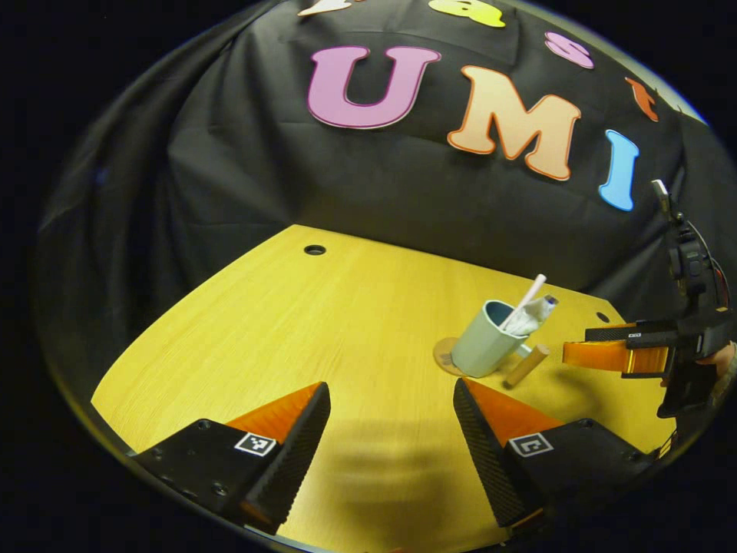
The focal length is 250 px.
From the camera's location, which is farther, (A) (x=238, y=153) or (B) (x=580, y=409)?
(A) (x=238, y=153)

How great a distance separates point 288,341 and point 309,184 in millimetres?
462

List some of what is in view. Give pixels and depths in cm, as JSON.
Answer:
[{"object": "cup", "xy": [480, 349], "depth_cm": 26.4}, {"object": "coaster", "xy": [443, 358], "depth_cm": 31.9}]

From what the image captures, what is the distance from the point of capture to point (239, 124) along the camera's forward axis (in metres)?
0.471

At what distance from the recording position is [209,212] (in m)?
0.615

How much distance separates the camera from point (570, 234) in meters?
0.500

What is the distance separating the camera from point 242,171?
55.6 cm

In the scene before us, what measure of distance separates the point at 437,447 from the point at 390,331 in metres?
0.207

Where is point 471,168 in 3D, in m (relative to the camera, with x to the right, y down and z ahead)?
(0.231, -0.289, 0.483)

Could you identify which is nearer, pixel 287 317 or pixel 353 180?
pixel 287 317

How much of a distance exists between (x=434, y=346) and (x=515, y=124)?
22.57 inches

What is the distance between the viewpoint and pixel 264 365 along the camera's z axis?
27.5 cm

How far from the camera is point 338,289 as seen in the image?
44.6 cm

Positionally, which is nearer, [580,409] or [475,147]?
[580,409]

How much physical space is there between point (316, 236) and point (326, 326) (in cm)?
35.5

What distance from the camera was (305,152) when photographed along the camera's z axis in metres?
0.533

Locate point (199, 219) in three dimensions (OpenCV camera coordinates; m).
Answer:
(-0.542, -0.208, 0.629)

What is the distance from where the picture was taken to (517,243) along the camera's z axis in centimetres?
56.3
